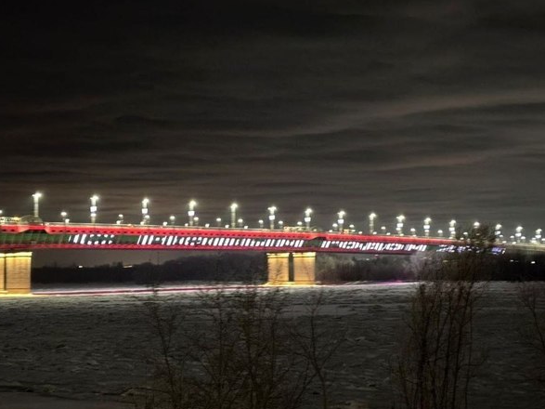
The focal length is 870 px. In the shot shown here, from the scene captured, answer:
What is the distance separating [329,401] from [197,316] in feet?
105

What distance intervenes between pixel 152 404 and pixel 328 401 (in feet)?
37.6

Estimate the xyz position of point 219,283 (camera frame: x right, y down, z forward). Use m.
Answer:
(-1.09, 1.62, 17.87)

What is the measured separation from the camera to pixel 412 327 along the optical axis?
16537 millimetres

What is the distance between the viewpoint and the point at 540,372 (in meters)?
30.4

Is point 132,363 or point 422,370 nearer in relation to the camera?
point 422,370

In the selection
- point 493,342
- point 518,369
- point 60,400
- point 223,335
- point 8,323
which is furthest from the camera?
point 8,323

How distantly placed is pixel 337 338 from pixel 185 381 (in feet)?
85.7

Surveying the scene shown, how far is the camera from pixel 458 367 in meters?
16.2

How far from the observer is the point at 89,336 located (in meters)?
45.3

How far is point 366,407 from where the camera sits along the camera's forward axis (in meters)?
25.0

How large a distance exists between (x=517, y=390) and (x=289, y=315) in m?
27.3

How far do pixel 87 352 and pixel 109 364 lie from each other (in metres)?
4.54

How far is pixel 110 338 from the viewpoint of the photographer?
143 ft

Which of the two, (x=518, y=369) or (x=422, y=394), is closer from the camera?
(x=422, y=394)

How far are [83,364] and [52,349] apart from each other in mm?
6135

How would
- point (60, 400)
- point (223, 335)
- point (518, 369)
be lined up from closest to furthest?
point (223, 335) < point (60, 400) < point (518, 369)

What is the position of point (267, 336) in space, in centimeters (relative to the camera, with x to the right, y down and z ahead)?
(-10, 277, 1811)

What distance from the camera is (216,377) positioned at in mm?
15061

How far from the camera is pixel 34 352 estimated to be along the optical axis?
3863 cm

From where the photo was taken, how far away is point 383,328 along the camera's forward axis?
4660 centimetres

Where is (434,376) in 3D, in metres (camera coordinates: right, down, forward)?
(3.03, 3.22, 16.19)

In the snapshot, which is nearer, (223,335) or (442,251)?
(223,335)
